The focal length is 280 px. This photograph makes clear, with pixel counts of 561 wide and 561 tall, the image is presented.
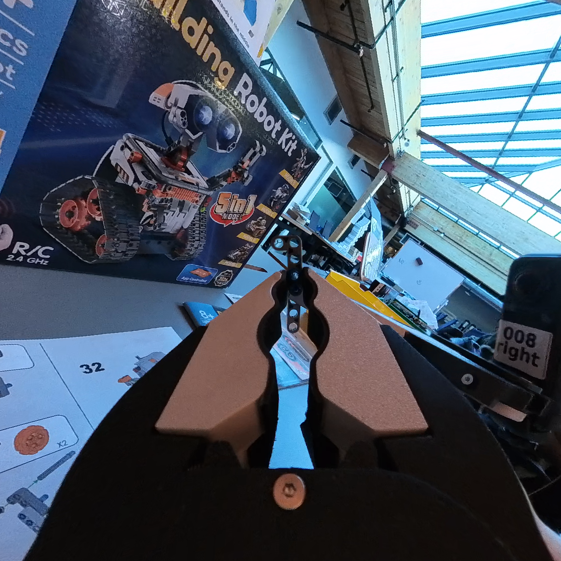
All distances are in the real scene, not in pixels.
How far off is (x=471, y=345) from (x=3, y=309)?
169.9 centimetres

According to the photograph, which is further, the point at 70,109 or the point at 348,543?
the point at 70,109

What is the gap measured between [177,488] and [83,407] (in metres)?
0.139

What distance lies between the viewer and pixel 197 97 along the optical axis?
221 mm

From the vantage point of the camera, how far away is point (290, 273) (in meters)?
0.139

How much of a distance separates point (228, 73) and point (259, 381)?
24.1 cm

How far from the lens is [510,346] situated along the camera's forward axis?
0.181 meters

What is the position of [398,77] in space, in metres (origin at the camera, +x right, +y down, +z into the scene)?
(1.927, -3.247, 4.587)

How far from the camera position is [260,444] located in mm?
194

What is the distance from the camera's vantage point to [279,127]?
0.953ft

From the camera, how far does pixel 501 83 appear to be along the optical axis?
14.924ft

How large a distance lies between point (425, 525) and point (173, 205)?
10.84 inches

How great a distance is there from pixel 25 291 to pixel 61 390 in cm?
8.8

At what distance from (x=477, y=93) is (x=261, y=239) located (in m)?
6.558

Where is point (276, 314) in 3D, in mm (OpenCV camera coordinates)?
(-1, 13, 105)

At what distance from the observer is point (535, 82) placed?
4227 mm

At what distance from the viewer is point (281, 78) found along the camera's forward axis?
4782 mm

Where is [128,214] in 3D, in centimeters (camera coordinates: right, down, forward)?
(-12.4, -5.3, 24.4)

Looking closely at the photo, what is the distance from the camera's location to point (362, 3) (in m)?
3.382
